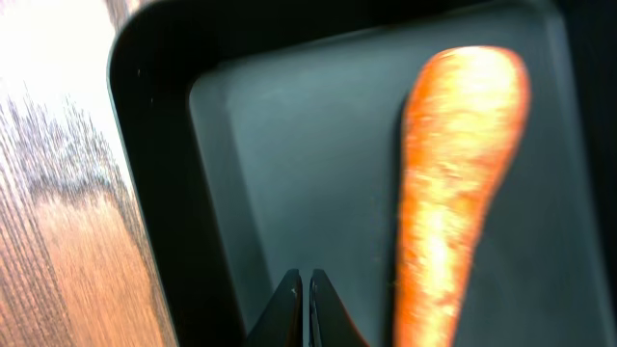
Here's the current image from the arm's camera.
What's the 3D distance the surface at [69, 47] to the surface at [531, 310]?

About 9.4 inches

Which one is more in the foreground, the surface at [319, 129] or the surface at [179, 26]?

The surface at [179, 26]

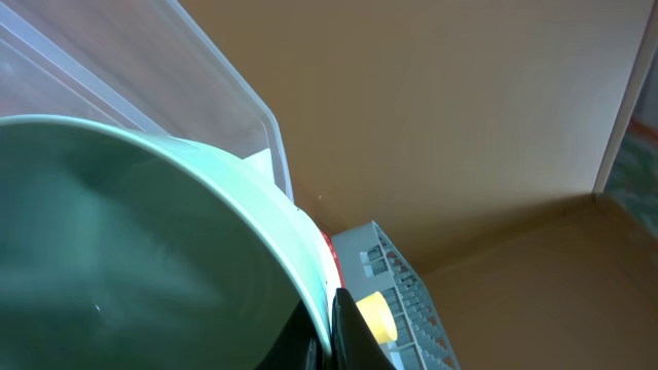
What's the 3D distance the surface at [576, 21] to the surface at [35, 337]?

About 33.6 inches

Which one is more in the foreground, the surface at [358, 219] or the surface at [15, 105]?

The surface at [15, 105]

